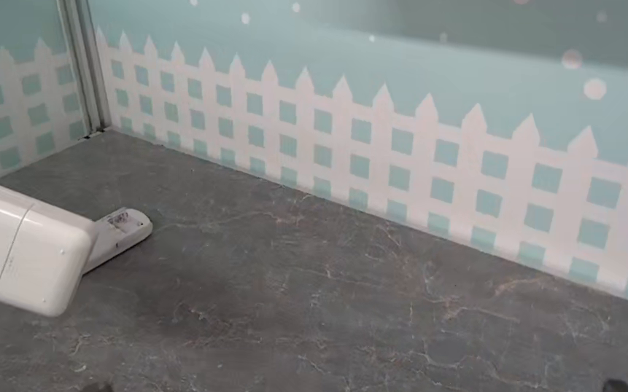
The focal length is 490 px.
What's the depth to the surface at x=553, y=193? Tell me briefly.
Maybe 548 millimeters.
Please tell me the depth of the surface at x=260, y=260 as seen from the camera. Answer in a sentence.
That's 583 millimeters.
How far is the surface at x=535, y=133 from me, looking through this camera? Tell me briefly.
Estimated at 529 millimeters.
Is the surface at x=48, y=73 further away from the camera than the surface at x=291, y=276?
yes
